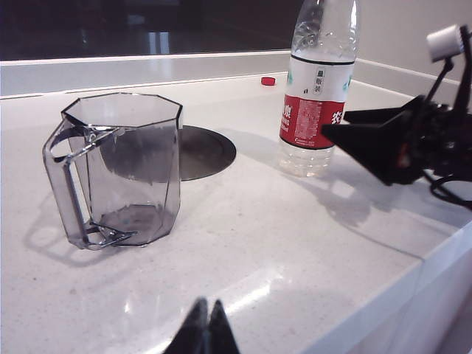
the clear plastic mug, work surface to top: 0.104 metres
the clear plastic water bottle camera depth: 0.322 metres
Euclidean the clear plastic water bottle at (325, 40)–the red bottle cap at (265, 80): 0.465 metres
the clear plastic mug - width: 0.088 metres
